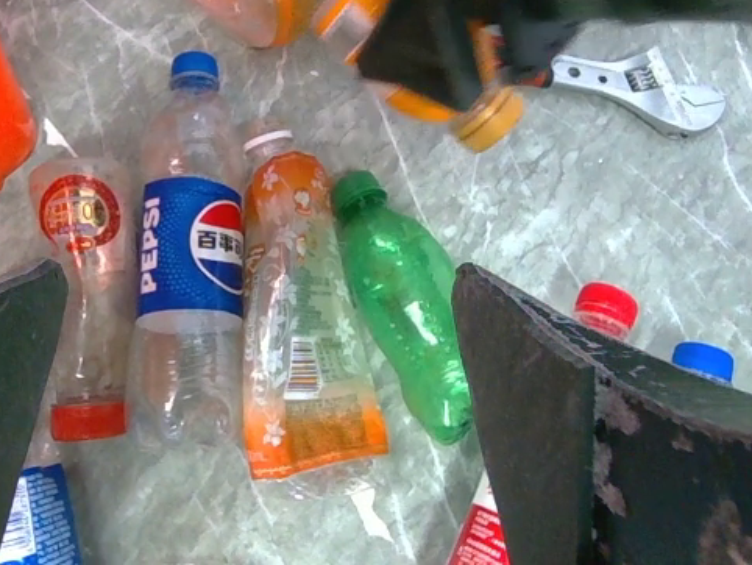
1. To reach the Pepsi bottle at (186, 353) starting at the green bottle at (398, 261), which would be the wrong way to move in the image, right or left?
Right.
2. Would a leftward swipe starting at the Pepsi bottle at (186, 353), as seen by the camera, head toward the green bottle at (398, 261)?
No.
